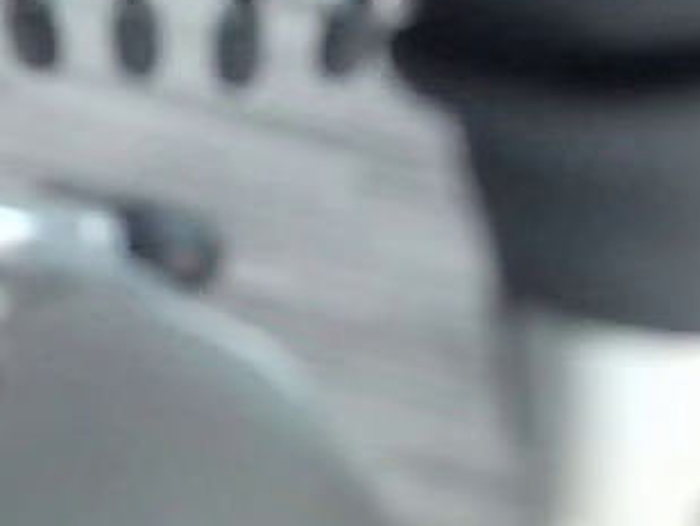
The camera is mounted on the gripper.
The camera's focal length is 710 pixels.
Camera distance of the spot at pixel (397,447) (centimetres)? The z-distance from the camera to the spot at pixel (397,447) is 69.7 cm.
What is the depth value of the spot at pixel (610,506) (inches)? Measured from the camera, the spot at pixel (610,506) is 7.2 in away.
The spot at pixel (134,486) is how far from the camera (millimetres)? Along the camera's viewing axis, the spot at pixel (134,486) is 120 mm out.
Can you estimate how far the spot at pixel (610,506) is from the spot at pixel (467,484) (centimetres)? The distance from the spot at pixel (467,484) to the spot at pixel (610,506) is 58.5 cm.
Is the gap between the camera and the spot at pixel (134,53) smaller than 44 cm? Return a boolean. true
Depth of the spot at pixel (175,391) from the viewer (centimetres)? In this image, the depth of the spot at pixel (175,391) is roughly 15.1 cm.
